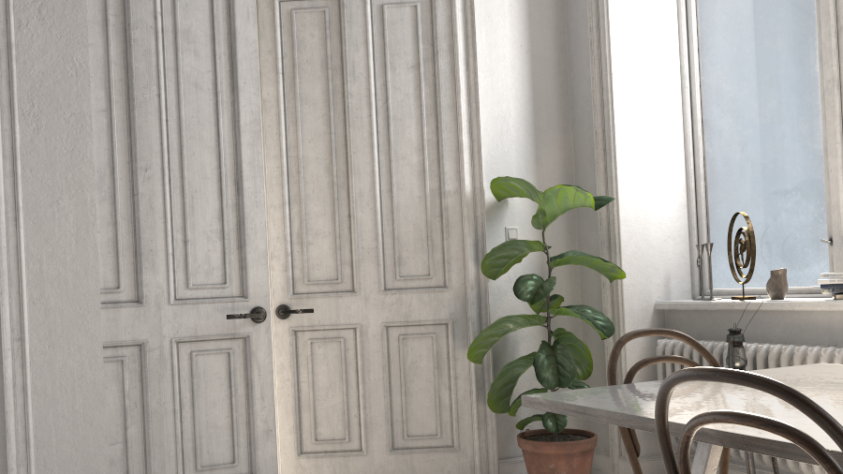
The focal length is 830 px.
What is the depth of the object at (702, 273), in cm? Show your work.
Edges: (705, 242), (704, 298)
Physical size ~ 28.8 cm
Apparent size = sqrt((705 - 704)**2 + (298 - 242)**2) = 56 px
Distance from the camera = focal length * physical size / apparent size = 830 * 28.8 / 56 = 426.9 cm
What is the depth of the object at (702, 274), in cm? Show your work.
Edges: (705, 242), (705, 297)
Physical size ~ 27.8 cm
Apparent size = 297 - 242 = 55 px
Distance from the camera = focal length * physical size / apparent size = 830 * 27.8 / 55 = 419.5 cm
